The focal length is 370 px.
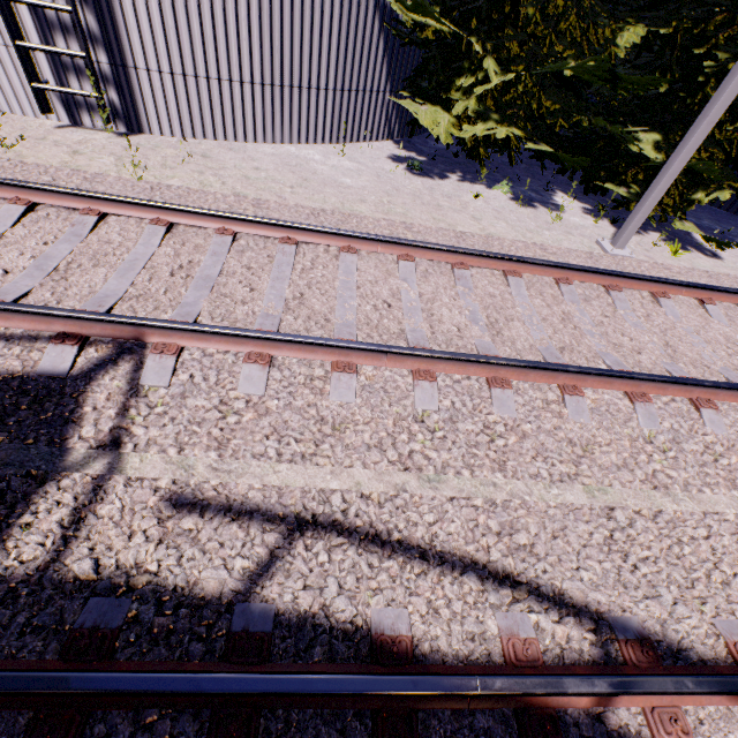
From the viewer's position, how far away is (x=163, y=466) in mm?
2746

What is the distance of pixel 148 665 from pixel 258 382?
193 centimetres

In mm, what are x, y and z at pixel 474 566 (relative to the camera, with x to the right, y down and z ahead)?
(718, 1345, 2510)

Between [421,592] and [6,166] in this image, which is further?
[6,166]

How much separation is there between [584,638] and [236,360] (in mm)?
3241

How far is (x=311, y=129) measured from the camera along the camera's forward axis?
7.73 metres

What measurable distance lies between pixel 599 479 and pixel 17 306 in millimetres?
5147

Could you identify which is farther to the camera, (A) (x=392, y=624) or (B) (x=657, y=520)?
(B) (x=657, y=520)

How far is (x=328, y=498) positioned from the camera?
2729 millimetres

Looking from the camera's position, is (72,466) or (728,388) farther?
(728,388)

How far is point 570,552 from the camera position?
2.71 metres

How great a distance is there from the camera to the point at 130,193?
5.04 metres

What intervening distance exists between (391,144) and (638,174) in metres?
5.45

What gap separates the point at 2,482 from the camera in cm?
244

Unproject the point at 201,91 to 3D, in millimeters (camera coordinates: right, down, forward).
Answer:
(-2987, -4938, 6570)

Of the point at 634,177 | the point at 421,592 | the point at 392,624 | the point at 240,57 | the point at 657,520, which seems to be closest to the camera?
the point at 392,624

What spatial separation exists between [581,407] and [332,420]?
8.05 ft

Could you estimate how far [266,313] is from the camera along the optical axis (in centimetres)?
384

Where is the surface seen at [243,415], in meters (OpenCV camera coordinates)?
(-1.04, 0.39, 3.05)

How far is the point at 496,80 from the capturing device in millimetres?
6559

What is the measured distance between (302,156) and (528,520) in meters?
7.51

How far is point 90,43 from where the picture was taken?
5.83 meters

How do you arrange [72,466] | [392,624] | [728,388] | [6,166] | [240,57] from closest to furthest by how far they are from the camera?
[392,624]
[72,466]
[728,388]
[6,166]
[240,57]
